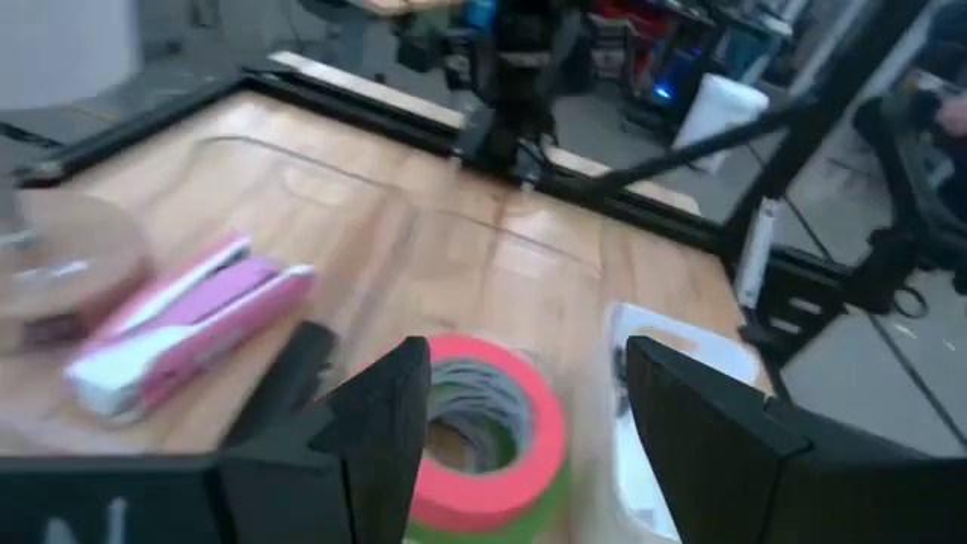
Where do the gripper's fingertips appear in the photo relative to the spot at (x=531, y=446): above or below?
above
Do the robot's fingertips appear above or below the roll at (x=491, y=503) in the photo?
above
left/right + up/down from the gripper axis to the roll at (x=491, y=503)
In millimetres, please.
left: 8 millimetres; down: 142 millimetres
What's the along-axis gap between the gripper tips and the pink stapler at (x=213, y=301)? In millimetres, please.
approx. 237 millimetres
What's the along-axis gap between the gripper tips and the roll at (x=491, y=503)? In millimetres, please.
approx. 101 millimetres
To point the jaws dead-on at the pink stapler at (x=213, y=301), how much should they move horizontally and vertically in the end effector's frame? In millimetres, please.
left: 215 millimetres; down: 85 millimetres
